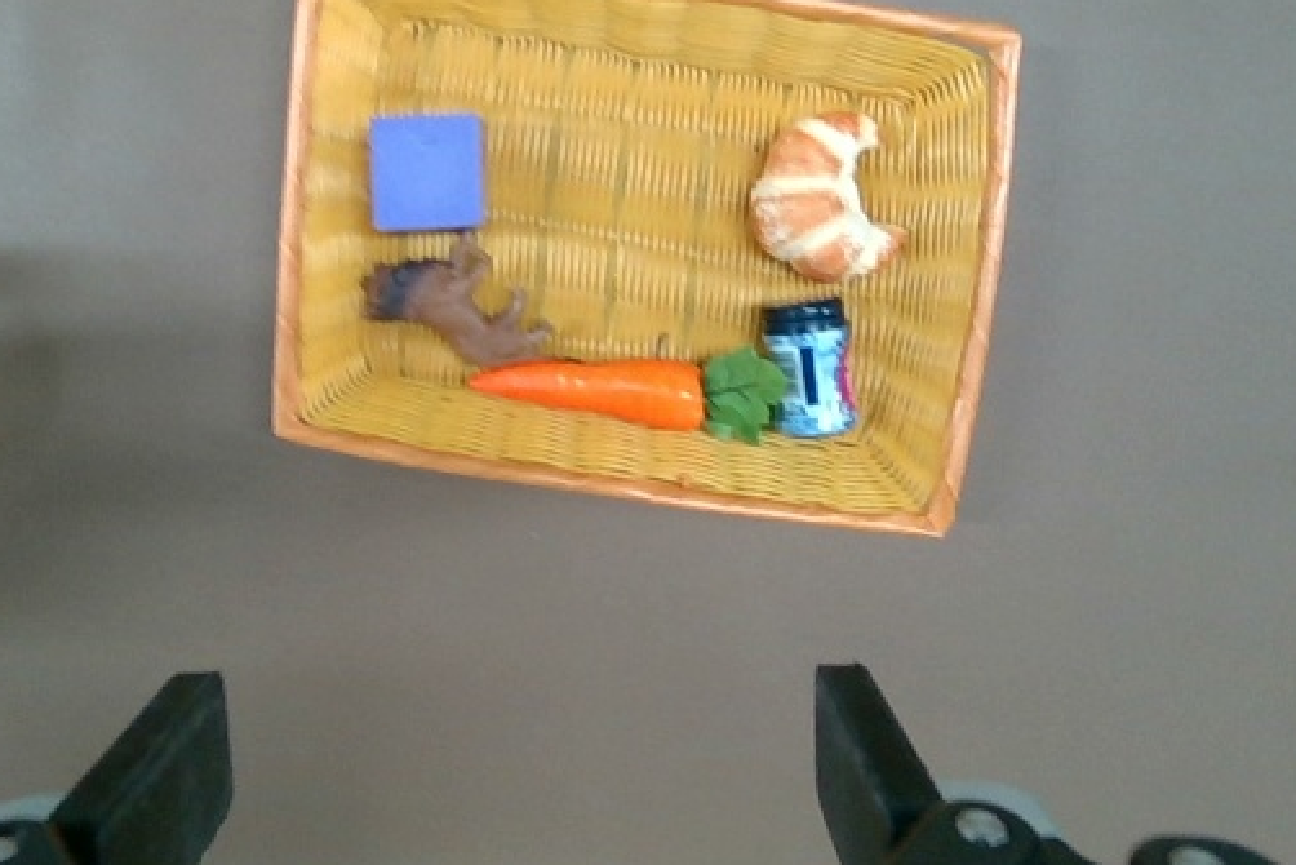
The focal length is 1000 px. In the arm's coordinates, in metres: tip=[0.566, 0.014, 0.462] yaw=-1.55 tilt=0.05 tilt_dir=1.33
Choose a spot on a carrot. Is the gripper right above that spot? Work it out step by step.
Carrot: at (641, 391)
Where the gripper would land: (604, 341)
Error right in the picture ≈ 0.021 m
Error up in the picture ≈ -0.025 m
Picture right, in the arm's axes = (cos(yaw), sin(yaw)) = (cos(-1.55), sin(-1.55)) = (0.021, -1.000)
Picture up, in the arm's axes = (-sin(yaw), cos(yaw)) = (1.000, 0.021)
Move = error right · picture right + error up · picture up = 0.021 · (0.021, -1.000) + (-0.025) · (1.000, 0.021) = (-0.025, -0.022) m
Target = tip + move = (0.566, 0.014) + (-0.025, -0.022) = (0.541, -0.008) m
Distance to move = √((-0.025)² + (-0.022)²) = 0.033 m
Lined up (within 0.02 m)? 0.033 ≥ 0.02, so no
